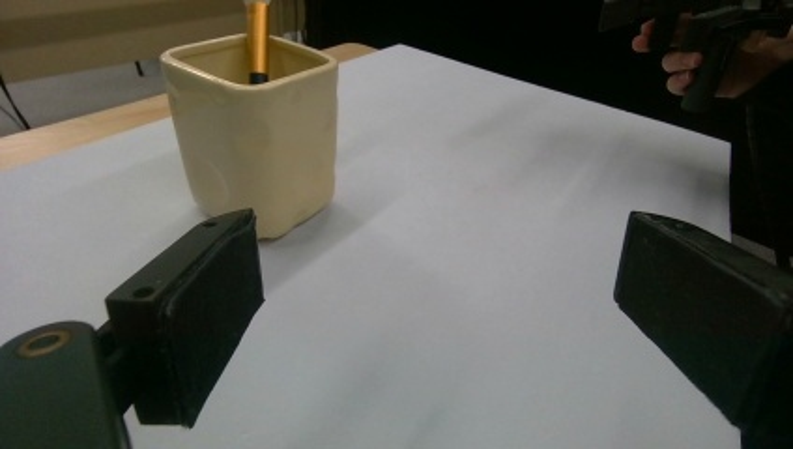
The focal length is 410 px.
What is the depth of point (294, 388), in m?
0.203
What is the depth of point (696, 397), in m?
0.224
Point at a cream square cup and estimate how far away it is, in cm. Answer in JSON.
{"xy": [255, 130], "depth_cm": 22.0}
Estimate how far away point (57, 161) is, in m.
0.328
